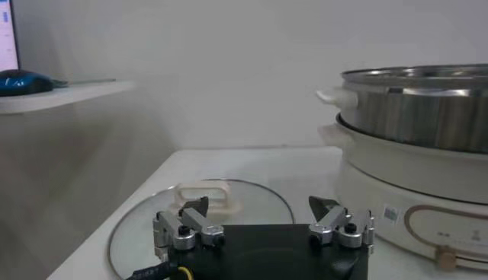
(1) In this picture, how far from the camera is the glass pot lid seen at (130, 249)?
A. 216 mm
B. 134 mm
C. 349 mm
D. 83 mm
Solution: C. 349 mm
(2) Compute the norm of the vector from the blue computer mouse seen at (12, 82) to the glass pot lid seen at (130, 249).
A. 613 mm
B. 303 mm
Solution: B. 303 mm
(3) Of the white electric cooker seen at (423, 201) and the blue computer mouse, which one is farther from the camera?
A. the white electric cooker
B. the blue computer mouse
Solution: B. the blue computer mouse
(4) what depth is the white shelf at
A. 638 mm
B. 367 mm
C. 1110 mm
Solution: B. 367 mm
